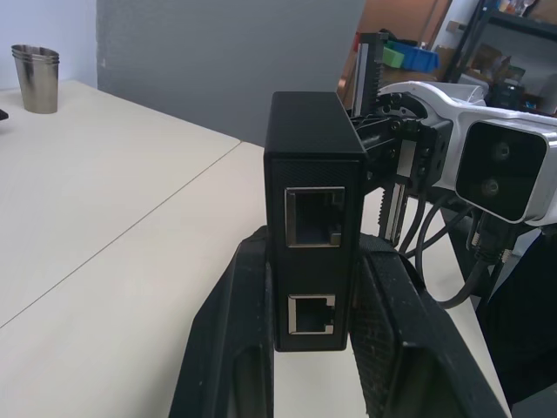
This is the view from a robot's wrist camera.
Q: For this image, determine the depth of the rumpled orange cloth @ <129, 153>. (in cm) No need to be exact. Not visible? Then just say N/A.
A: N/A
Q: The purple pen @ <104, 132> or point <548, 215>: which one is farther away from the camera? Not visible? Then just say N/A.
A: N/A
Q: If I'm looking through this camera, how far away is point <269, 239>? (in cm) No need to be exact.
A: 8 cm.
Q: Camera-to-point <284, 162> range? (in cm) No need to be exact.
A: 7 cm.
